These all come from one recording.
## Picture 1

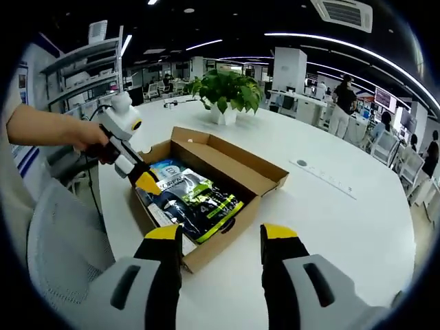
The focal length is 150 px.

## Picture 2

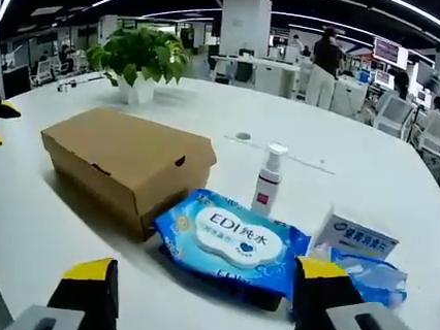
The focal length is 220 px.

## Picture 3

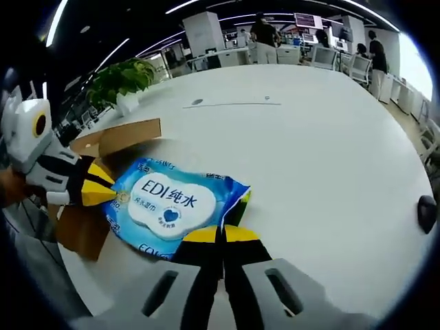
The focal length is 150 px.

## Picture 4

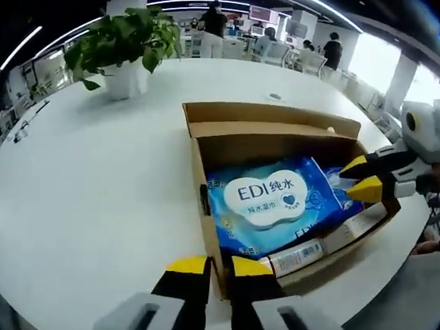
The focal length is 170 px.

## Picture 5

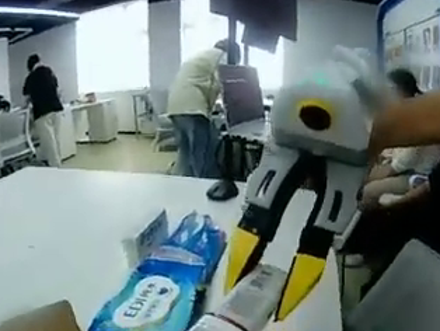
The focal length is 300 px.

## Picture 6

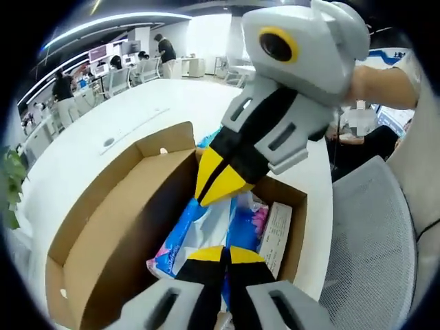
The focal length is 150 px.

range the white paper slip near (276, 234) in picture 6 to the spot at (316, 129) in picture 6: 11 centimeters.
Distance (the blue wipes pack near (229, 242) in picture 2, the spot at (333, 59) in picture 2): 268 centimeters.
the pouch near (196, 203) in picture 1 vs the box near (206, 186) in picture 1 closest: The pouch.
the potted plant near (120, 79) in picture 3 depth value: 45 centimeters.
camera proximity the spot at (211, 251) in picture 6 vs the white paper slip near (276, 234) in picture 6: The spot at (211, 251) in picture 6.
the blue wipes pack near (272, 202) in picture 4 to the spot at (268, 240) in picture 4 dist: 5 centimeters.
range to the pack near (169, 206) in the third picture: 14 centimeters.
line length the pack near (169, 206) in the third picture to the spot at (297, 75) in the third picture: 64 centimeters.
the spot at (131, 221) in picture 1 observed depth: 26 centimeters.
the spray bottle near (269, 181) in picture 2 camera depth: 26 centimeters.
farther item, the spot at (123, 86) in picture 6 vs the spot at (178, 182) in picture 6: The spot at (123, 86) in picture 6.
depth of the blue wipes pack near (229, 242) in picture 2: 23 centimeters.
